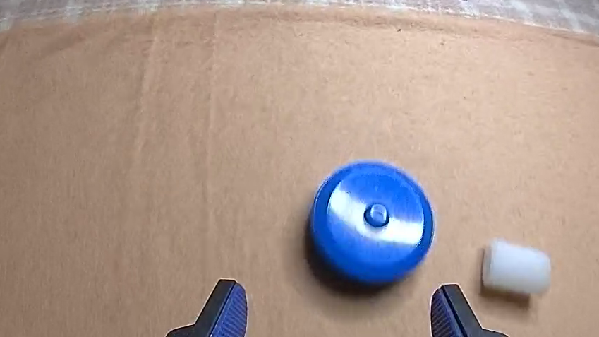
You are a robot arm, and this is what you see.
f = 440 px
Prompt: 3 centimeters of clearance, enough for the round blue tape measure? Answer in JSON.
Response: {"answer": false}

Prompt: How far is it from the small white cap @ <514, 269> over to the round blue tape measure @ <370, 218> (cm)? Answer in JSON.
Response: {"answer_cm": 7}

